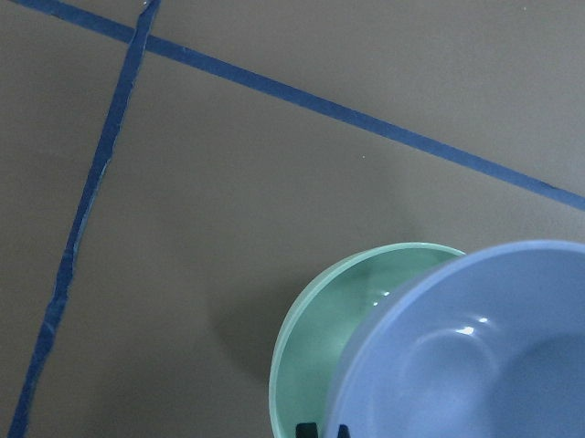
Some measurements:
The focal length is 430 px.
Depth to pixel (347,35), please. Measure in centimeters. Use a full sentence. The depth of pixel (347,35) is 27.4 cm.
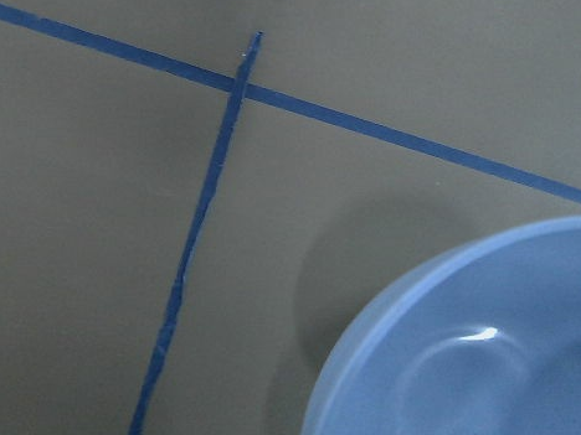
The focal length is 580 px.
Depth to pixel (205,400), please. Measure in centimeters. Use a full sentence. The depth of pixel (205,400) is 38.7 cm.
